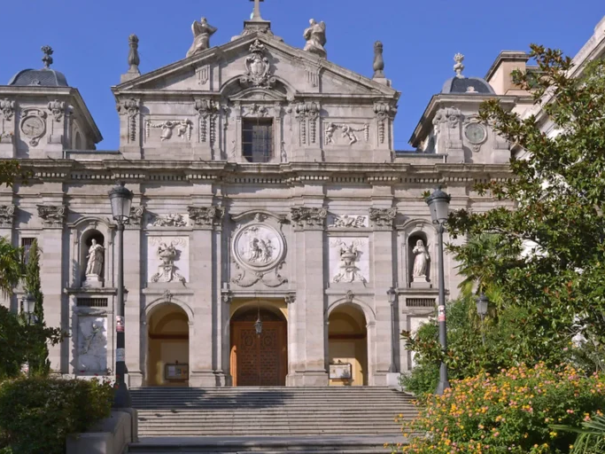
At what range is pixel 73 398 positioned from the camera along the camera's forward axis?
1817 cm

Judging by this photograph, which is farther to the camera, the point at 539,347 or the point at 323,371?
the point at 323,371

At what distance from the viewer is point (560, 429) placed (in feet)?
51.2

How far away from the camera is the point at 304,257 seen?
39441 mm

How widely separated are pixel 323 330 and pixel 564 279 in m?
22.7

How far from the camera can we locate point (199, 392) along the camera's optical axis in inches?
1371

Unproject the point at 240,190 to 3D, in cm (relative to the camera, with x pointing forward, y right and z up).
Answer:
(4016, -263, 156)

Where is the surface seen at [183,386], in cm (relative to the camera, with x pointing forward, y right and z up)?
(4004, -502, -672)

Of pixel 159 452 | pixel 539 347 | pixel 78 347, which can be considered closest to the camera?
pixel 539 347

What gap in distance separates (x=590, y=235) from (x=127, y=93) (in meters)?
26.4

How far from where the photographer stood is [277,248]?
131 ft

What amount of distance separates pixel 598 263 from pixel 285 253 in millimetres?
24058

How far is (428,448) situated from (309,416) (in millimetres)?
15063

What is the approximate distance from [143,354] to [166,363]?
3065 millimetres

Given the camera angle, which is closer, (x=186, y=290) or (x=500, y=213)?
(x=500, y=213)

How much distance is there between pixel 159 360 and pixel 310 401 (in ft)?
34.5

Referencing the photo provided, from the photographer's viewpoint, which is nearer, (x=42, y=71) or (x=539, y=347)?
(x=539, y=347)

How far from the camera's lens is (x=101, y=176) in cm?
3972

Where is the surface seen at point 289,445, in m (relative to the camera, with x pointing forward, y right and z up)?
(21.61, -0.30, -4.98)

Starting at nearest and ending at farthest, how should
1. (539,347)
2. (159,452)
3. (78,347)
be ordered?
1. (539,347)
2. (159,452)
3. (78,347)

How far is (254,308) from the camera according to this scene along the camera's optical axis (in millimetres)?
41572

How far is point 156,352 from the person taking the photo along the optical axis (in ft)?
136

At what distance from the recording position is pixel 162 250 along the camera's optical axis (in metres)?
39.2
